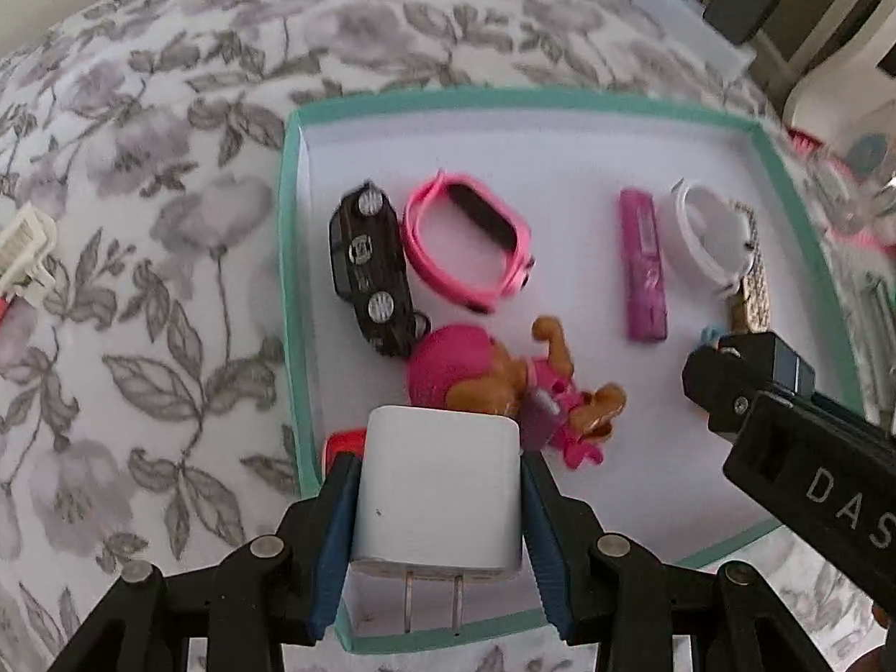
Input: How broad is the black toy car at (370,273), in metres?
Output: 0.029 metres.
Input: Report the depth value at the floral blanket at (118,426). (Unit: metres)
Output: 0.170 metres.
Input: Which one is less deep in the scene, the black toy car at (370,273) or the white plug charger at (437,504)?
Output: The white plug charger.
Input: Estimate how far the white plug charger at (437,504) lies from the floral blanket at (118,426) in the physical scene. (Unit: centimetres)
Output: 16.8 centimetres.
